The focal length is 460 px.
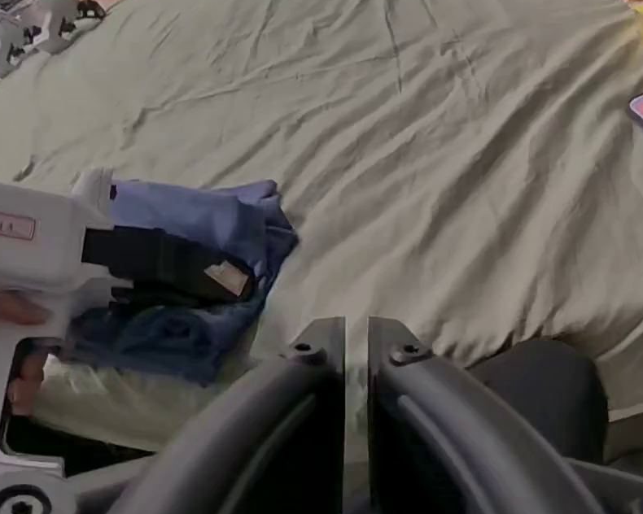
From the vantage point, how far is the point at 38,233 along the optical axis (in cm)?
24.1

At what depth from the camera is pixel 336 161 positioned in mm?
405

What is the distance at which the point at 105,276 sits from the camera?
262mm

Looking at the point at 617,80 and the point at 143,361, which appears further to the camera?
the point at 617,80

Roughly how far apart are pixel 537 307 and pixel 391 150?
0.192 meters

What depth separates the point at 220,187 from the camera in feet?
1.384

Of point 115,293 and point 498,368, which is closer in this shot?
point 498,368

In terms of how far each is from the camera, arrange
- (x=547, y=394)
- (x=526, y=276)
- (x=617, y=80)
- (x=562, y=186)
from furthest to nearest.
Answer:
(x=617, y=80) → (x=562, y=186) → (x=526, y=276) → (x=547, y=394)

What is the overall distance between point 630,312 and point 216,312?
0.266m

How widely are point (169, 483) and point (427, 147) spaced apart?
14.25 inches

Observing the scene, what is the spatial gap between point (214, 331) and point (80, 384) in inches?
5.17

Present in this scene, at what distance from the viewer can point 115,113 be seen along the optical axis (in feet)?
1.982

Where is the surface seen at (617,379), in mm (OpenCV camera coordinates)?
(194, 95, 271)

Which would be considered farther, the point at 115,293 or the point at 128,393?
the point at 128,393

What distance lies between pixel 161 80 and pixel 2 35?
84.2cm

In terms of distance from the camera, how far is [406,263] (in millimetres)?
318

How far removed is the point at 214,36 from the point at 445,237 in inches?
22.08

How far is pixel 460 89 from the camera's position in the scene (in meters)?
0.418

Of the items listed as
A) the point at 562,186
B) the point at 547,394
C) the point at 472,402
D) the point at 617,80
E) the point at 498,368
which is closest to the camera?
the point at 472,402

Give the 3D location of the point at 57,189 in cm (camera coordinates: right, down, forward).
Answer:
(-33.2, -6.7, 52.2)

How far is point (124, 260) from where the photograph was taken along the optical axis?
27.0 centimetres

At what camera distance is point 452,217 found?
33.0 centimetres

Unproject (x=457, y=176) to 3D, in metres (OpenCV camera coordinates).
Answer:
(0.107, -0.061, 0.350)
